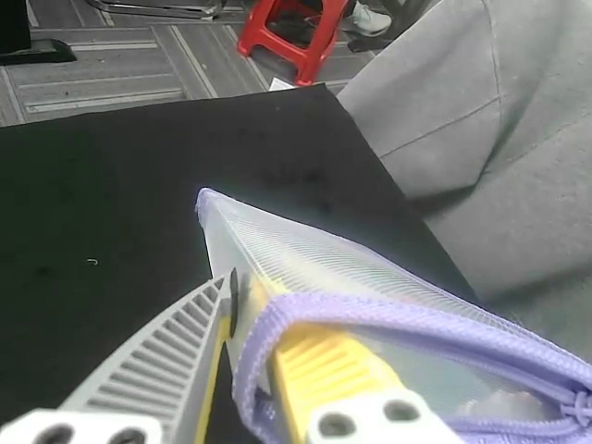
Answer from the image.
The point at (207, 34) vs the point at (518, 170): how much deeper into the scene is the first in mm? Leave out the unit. 1333
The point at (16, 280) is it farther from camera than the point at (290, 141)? no
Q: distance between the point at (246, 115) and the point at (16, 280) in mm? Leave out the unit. 294
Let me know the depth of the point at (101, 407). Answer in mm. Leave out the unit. 79
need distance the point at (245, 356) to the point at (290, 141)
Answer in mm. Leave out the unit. 412
